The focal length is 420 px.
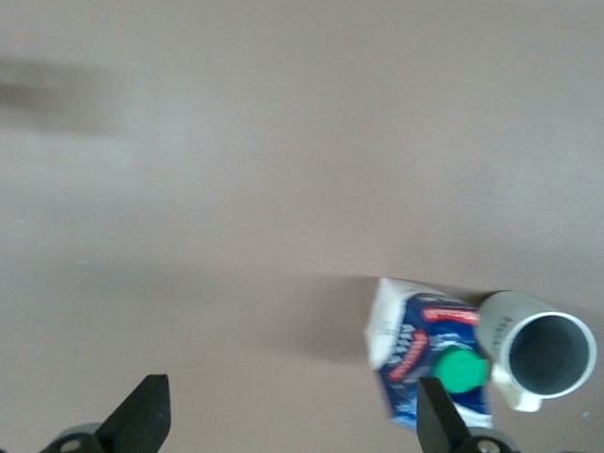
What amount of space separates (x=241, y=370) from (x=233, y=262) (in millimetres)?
131

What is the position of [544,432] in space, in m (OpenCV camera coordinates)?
(0.285, 0.243, 0.470)

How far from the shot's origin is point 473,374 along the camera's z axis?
27.4cm

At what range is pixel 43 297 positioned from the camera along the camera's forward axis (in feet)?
1.682

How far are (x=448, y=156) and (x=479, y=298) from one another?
16.3 centimetres

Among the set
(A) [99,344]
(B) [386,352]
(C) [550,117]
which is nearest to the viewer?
(B) [386,352]

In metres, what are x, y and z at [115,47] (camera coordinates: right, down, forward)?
(-0.206, -0.198, 0.480)

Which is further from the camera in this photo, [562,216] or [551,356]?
[562,216]

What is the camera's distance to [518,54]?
0.442 m

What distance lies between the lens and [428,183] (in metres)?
0.461

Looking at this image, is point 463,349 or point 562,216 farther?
point 562,216

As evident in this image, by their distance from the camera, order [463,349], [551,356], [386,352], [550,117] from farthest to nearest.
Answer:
1. [550,117]
2. [551,356]
3. [386,352]
4. [463,349]

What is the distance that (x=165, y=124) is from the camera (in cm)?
48.3

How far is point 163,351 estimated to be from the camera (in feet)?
1.658

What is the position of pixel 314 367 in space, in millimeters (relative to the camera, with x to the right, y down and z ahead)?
(15, 167, 490)

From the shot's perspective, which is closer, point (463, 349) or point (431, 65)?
point (463, 349)

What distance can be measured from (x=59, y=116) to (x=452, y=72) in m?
0.442

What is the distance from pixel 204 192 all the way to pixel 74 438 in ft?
1.280

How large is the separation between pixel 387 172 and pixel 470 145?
95 mm

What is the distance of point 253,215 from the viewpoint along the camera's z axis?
0.482m

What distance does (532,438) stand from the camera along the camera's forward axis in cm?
47.1

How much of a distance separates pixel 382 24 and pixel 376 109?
3.49 inches

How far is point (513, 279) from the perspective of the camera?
18.13 inches
